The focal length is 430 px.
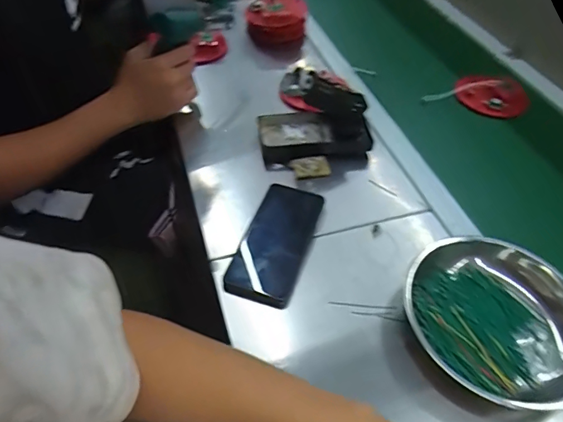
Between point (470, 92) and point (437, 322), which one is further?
point (470, 92)

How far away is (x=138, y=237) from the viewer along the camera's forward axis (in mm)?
791

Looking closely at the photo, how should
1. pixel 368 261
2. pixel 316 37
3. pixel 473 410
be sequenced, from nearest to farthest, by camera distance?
1. pixel 473 410
2. pixel 368 261
3. pixel 316 37

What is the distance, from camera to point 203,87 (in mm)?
807

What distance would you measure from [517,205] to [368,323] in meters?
0.485

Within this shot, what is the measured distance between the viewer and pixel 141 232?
78.8 centimetres

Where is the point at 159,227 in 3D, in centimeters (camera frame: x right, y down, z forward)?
(-22.2, 3.0, 79.0)

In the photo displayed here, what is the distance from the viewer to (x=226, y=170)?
0.920m

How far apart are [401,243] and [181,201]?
46.0cm

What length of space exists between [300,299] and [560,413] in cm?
27.4

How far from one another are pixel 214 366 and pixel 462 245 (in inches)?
12.32

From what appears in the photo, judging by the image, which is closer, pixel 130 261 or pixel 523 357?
pixel 523 357

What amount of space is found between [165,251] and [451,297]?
522 millimetres

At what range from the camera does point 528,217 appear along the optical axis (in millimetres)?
793

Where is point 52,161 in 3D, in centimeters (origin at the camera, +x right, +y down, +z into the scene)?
(-34.3, -7.5, 64.9)

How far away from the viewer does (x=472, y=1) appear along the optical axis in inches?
37.82

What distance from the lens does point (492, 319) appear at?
0.468 metres

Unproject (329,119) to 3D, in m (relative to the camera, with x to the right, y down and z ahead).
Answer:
(0.074, -0.141, 0.670)

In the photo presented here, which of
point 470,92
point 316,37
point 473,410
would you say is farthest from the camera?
point 316,37

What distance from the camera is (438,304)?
1.541 feet

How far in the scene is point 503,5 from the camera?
95.9cm

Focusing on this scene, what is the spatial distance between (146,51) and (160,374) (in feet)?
1.592

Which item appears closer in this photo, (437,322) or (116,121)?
(437,322)
